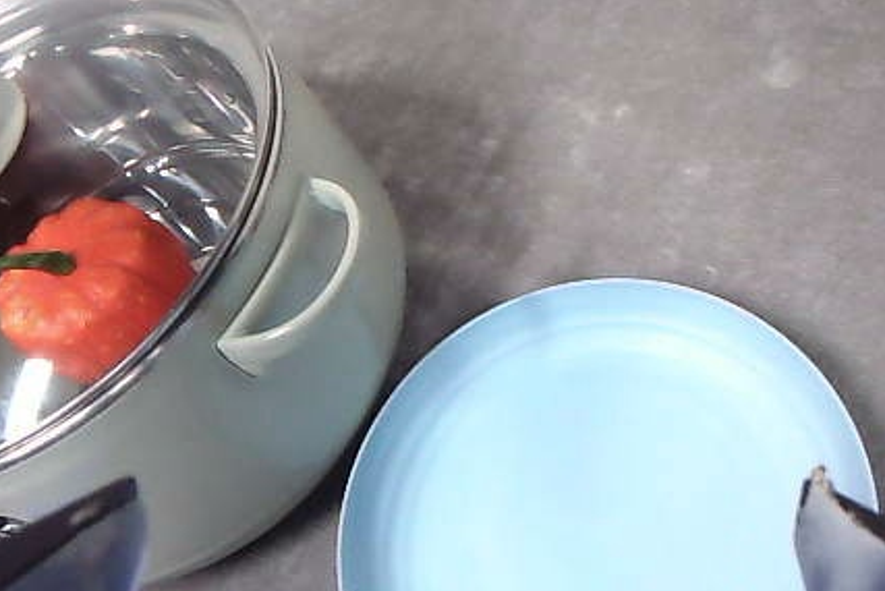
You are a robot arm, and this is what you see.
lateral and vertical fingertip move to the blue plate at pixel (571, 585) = Right 3.7 cm; down 14.8 cm.
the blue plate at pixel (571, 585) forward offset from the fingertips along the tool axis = 17.9 cm.
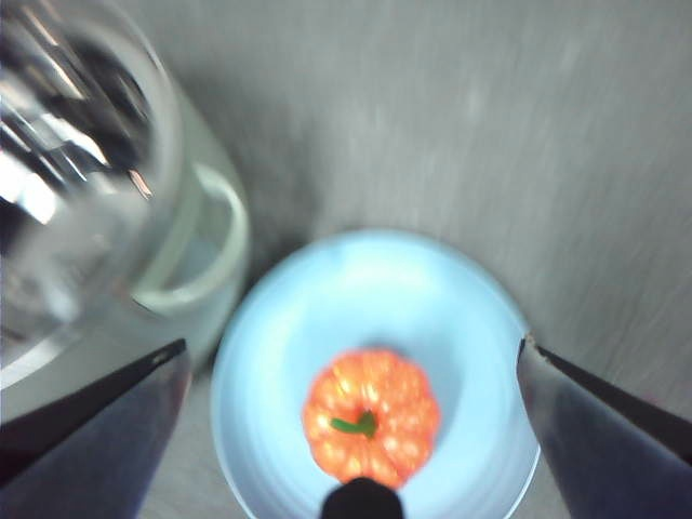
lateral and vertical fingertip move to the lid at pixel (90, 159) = Left 18.8 cm; up 1.2 cm.
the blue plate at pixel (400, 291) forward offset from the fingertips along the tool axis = 18.6 cm.
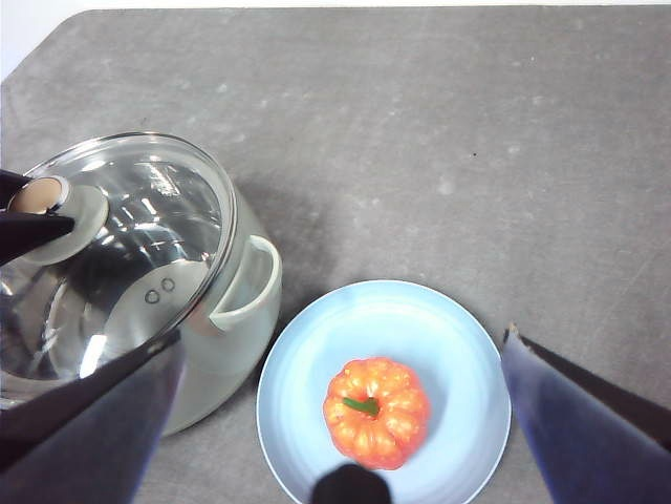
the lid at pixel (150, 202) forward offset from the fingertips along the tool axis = 31.8 cm.
